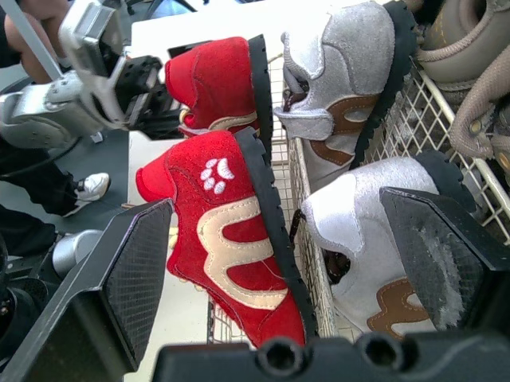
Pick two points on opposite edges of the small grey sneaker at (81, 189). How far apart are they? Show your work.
Actual size ≈ 10.1 cm
Edges: (77, 181), (89, 202)
Apparent size = √((89 − 77)² + (202 − 181)²) = 24 px
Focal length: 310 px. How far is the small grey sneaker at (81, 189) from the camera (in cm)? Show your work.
Distance = focal length × actual size / apparent size = 310 × 10.1 / 24 = 130.5 cm
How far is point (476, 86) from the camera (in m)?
0.12
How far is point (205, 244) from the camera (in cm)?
15.6
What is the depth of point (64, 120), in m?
0.31
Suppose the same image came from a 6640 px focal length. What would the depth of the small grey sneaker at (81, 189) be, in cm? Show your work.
Distance = focal length × actual size / apparent size = 6640 × 10.1 / 24 = 2794.3 cm
